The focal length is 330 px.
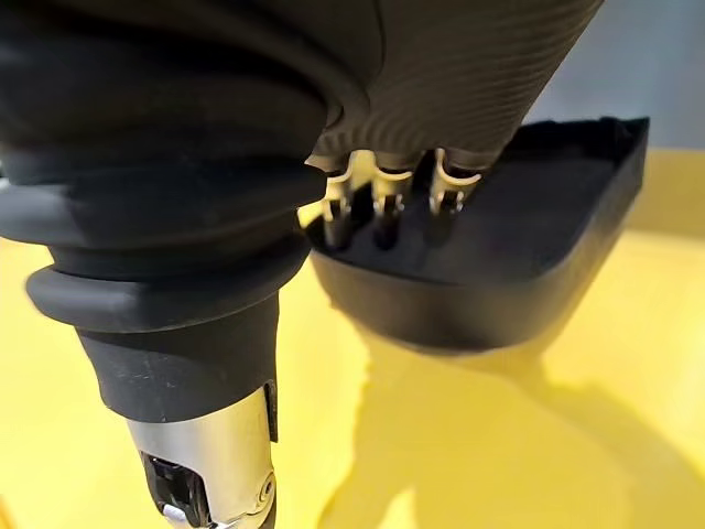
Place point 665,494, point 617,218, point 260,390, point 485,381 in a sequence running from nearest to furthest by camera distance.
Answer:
point 260,390 → point 665,494 → point 485,381 → point 617,218

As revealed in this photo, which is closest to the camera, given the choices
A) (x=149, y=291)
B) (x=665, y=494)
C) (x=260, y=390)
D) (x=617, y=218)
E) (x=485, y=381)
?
(x=149, y=291)

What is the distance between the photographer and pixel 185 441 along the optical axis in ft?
0.224

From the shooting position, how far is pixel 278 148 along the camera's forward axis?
0.058 m

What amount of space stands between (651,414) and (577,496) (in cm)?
5.0

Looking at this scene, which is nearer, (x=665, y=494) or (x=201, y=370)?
(x=201, y=370)

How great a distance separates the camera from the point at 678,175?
27.0cm

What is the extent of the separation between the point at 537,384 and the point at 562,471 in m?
0.037

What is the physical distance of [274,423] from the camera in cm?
8.4

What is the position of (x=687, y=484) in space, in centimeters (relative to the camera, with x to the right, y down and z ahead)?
(11.9, 7.1, 11.0)

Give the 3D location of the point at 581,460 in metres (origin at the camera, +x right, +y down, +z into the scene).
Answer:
(0.088, 0.067, 0.123)

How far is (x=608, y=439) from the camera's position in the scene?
0.415 feet

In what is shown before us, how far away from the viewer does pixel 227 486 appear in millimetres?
77

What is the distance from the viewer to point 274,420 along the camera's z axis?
8.4 cm

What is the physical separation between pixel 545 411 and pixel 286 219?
138 mm

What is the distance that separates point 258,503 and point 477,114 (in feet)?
0.361

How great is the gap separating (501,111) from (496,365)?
4.79 inches

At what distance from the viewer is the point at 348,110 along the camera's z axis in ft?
0.230

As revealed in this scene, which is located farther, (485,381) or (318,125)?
(485,381)

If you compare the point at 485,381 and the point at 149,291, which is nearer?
the point at 149,291

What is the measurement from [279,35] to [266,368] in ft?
0.202

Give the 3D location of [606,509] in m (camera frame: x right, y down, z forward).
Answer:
(0.088, 0.078, 0.110)

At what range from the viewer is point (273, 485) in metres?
0.091
